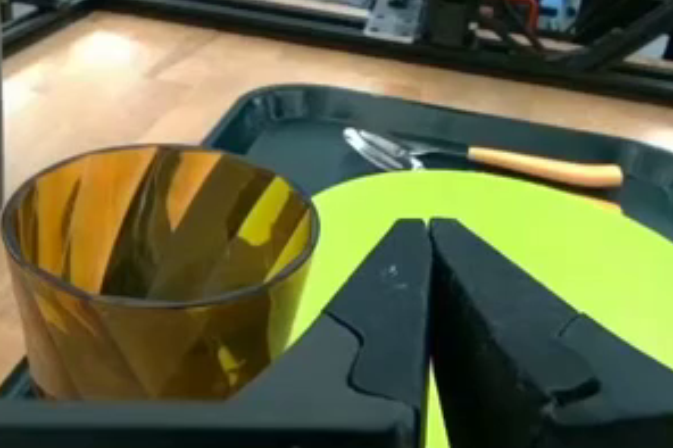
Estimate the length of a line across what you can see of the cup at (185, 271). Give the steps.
Real size: about 7.9 cm
Edge pixels: (10, 271), (305, 271)
Apparent size = 305 - 10 = 295 px
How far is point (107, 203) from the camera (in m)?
0.247
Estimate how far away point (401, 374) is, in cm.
6.3
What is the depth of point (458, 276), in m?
0.085
